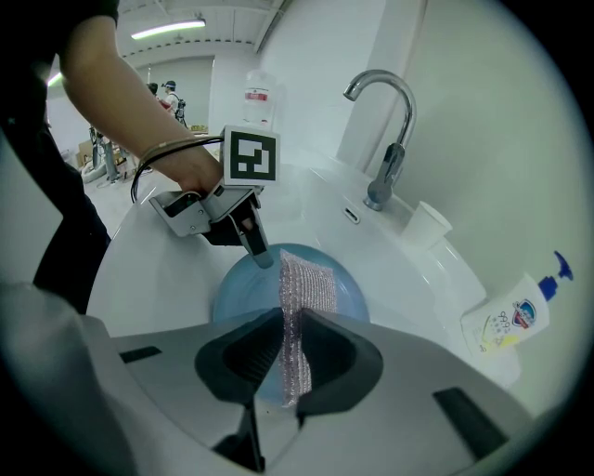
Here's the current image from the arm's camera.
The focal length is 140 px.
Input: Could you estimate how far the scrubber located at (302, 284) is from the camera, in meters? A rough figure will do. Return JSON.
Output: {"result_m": 0.12}
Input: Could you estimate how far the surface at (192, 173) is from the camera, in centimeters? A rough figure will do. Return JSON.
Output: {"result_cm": 13}
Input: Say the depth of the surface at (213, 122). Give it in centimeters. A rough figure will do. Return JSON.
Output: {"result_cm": 233}
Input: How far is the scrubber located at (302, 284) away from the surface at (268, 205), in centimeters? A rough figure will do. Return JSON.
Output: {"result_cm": 36}
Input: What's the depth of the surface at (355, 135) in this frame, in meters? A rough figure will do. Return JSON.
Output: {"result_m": 0.40}
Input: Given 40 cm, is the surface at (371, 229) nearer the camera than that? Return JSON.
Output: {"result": true}
